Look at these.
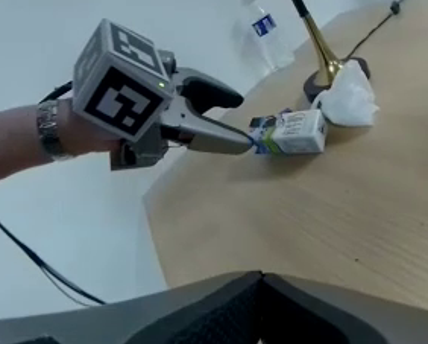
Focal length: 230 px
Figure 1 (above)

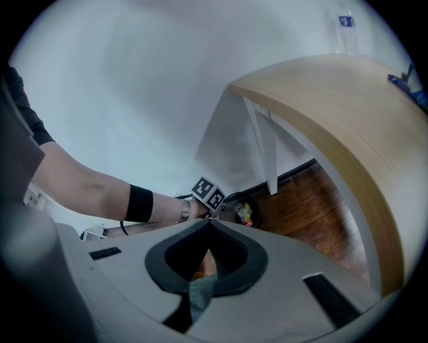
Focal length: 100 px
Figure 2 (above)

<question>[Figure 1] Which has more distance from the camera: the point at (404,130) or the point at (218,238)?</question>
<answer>point at (218,238)</answer>
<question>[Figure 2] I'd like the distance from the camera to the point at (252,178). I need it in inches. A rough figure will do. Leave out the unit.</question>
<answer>24</answer>
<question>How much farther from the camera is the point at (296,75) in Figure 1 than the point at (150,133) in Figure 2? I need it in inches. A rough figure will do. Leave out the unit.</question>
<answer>8</answer>
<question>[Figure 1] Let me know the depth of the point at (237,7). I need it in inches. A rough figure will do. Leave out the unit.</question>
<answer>24</answer>
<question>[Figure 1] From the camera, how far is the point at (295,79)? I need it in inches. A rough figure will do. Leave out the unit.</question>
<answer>20</answer>
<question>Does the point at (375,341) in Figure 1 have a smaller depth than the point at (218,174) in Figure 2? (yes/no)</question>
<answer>Yes</answer>
